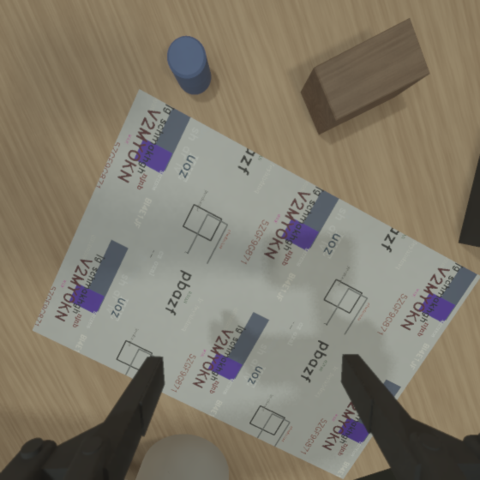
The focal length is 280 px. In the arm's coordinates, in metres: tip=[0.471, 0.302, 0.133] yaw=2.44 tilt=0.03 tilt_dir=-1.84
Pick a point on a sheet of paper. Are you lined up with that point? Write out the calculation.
Sheet of paper: at (245, 286)
Spot straight below the gripper: (247, 286)
Error right in the image ≈ -0.001 m
Error up in the image ≈ -0.001 m
Image right, in the arm's axes = (cos(yaw), sin(yaw)) = (cos(2.44), sin(2.44)) = (-0.764, 0.645)
Image up, in the arm's axes = (-sin(yaw), cos(yaw)) = (-0.645, -0.764)
Move = error right * image right + error up * image up = -0.001 * (-0.764, 0.645) + (-0.001) * (-0.645, -0.764) = (0.001, 0.000) m
Target = tip + move = (0.471, 0.302) + (0.001, 0.000) = (0.472, 0.302) m
Distance to move = sqrt(0.001^2 + 0.000^2) = 0.001 m
Lined up (within 0.02 m)? 0.001 < 0.02, so yes
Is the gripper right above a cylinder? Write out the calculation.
Cylinder: at (189, 64)
Spot straight below the gripper: (247, 286)
Error right in the image ≈ -0.034 m
Error up in the image ≈ 0.150 m
Image right, in the arm's axes = (cos(yaw), sin(yaw)) = (cos(2.44), sin(2.44)) = (-0.764, 0.645)
Image up, in the arm's axes = (-sin(yaw), cos(yaw)) = (-0.645, -0.764)
Move = error right * image right + error up * image up = -0.034 * (-0.764, 0.645) + 0.150 * (-0.645, -0.764) = (-0.071, -0.137) m
Target = tip + move = (0.471, 0.302) + (-0.071, -0.137) = (0.400, 0.165) m
Distance to move = sqrt((-0.071)^2 + (-0.137)^2) = 0.154 m
Lined up (within 0.02 m)? 0.154 >= 0.02, so no
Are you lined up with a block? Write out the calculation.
Block: at (364, 76)
Spot straight below the gripper: (247, 286)
Error right in the image ≈ 0.069 m
Error up in the image ≈ 0.138 m
Image right, in the arm's axes = (cos(yaw), sin(yaw)) = (cos(2.44), sin(2.44)) = (-0.764, 0.645)
Image up, in the arm's axes = (-sin(yaw), cos(yaw)) = (-0.645, -0.764)
Move = error right * image right + error up * image up = 0.069 * (-0.764, 0.645) + 0.138 * (-0.645, -0.764) = (-0.142, -0.061) m
Target = tip + move = (0.471, 0.302) + (-0.142, -0.061) = (0.329, 0.241) m
Distance to move = sqrt((-0.142)^2 + (-0.061)^2) = 0.155 m
Lined up (within 0.02 m)? 0.155 >= 0.02, so no
